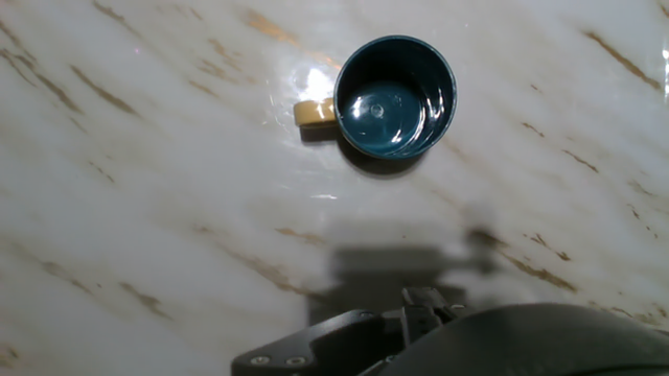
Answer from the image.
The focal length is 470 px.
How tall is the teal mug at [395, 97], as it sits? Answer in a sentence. The teal mug at [395, 97] stands 9.6 cm high.
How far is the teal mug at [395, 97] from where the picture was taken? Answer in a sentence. Seen from the camera, the teal mug at [395, 97] lies at a depth of 41.8 cm.
